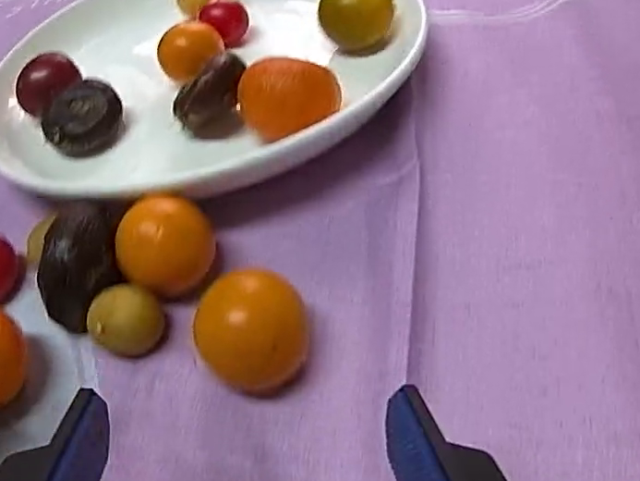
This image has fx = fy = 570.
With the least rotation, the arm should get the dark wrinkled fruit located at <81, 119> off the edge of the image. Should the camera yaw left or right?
right
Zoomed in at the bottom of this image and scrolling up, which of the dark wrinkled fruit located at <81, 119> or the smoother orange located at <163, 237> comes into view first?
the smoother orange
